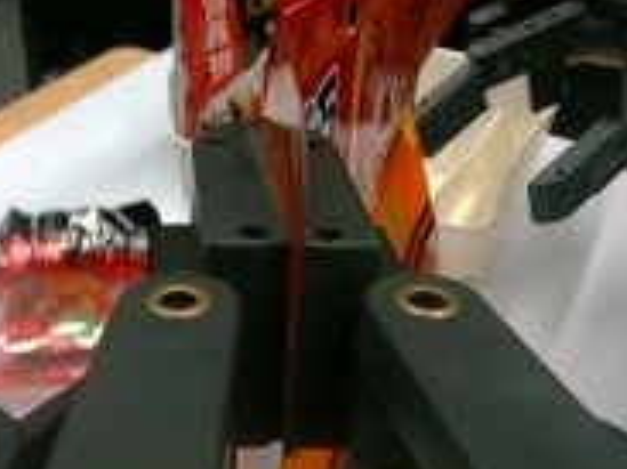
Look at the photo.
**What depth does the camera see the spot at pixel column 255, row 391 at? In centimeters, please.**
Around 9.2 cm.

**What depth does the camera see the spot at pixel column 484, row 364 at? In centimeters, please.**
Around 7.0 cm.

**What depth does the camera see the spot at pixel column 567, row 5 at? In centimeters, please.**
Around 33.2 cm.

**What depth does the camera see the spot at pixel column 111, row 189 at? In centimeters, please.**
Around 53.0 cm.

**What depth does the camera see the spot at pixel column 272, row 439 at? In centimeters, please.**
Around 9.5 cm.

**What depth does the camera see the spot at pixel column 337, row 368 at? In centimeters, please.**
Around 9.0 cm.

